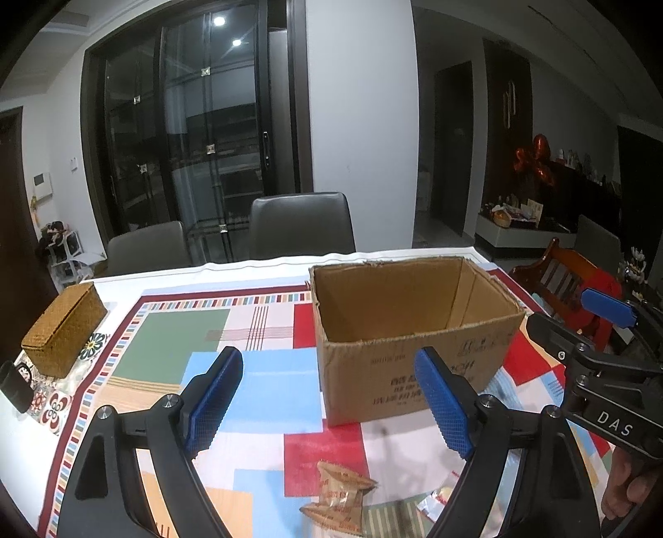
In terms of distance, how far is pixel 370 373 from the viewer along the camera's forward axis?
225 millimetres

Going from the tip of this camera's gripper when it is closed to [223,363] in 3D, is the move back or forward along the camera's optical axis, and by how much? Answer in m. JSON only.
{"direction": "back", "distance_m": 0.034}

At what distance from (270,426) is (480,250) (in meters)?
2.626

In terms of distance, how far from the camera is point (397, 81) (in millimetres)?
1005

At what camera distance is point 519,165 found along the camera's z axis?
71.04 inches

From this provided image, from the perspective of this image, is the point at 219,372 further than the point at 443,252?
No

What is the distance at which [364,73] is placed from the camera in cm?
97.8

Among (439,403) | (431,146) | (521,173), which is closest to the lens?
(439,403)

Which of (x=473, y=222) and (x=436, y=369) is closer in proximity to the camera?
(x=436, y=369)

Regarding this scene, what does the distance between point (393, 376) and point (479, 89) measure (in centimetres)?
287.9

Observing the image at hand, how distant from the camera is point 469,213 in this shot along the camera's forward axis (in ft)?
8.015

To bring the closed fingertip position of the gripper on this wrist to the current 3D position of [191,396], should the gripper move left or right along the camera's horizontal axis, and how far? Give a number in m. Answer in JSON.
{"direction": "left", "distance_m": 0.048}

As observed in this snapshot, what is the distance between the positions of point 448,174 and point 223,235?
2.759 m

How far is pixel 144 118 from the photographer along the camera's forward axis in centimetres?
104.3

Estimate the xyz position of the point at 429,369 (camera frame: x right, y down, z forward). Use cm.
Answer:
(4.2, 3.7, 9.7)

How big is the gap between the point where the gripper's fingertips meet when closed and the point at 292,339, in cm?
30.7

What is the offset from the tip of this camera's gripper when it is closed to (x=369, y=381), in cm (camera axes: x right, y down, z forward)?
(4.0, 6.2, 10.2)

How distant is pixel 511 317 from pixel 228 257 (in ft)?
5.429

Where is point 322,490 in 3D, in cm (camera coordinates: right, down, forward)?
(-0.6, 20.5, 18.8)

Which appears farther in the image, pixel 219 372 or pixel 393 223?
pixel 393 223

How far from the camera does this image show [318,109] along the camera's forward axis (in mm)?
1078

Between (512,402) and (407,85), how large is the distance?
144.6 centimetres

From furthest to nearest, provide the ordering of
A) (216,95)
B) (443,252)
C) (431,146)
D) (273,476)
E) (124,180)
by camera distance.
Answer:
(431,146)
(124,180)
(216,95)
(443,252)
(273,476)

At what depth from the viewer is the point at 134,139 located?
1.106m

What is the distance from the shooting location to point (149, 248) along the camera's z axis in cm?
71.4

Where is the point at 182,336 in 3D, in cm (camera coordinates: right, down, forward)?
(-28.2, 10.7, 42.8)

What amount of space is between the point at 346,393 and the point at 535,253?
287.8 cm
